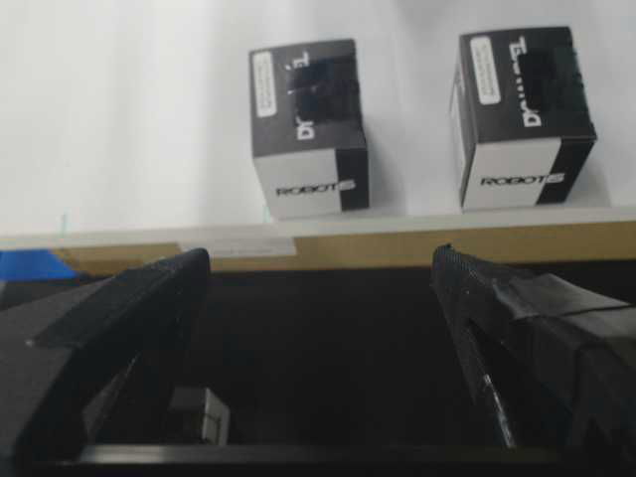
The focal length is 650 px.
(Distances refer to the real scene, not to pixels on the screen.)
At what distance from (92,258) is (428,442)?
0.23 metres

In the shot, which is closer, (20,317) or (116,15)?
(20,317)

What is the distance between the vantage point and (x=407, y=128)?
0.33 meters

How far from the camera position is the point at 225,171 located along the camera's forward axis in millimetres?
328

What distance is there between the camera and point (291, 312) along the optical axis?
0.41 meters

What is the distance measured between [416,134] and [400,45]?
0.06m

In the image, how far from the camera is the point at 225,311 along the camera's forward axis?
1.349 ft

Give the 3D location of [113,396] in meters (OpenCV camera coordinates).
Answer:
(-0.038, 0.028, 0.122)

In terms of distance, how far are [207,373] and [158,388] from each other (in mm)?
274

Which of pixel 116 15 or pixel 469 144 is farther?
pixel 116 15

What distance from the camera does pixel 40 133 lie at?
0.35m

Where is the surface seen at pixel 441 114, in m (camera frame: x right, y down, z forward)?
(0.065, -0.068, 0.328)

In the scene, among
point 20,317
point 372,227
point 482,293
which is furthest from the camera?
point 372,227

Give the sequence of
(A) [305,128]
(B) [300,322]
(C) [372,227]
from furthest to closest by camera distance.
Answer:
1. (B) [300,322]
2. (C) [372,227]
3. (A) [305,128]

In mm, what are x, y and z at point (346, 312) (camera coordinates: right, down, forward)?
(20, 41, 403)

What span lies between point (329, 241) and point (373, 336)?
6.5 cm

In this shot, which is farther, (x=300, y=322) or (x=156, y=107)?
(x=300, y=322)

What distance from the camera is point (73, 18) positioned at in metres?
0.38

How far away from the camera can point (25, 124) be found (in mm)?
352

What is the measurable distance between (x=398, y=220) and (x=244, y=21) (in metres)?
0.15

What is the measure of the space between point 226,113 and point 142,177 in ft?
0.18

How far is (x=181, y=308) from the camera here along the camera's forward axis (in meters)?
0.14

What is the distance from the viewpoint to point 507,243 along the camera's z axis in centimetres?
38.3
